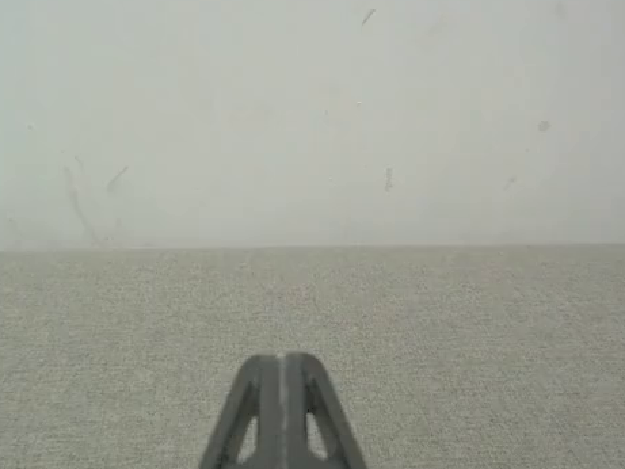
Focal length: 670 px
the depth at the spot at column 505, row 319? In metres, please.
0.332 m
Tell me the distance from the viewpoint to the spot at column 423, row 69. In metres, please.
0.536 m
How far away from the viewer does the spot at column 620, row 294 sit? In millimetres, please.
352 mm
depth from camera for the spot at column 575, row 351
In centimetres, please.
30.9 cm
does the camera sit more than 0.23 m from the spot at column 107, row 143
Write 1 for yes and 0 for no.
1
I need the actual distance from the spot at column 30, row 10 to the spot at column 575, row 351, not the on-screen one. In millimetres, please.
436 mm
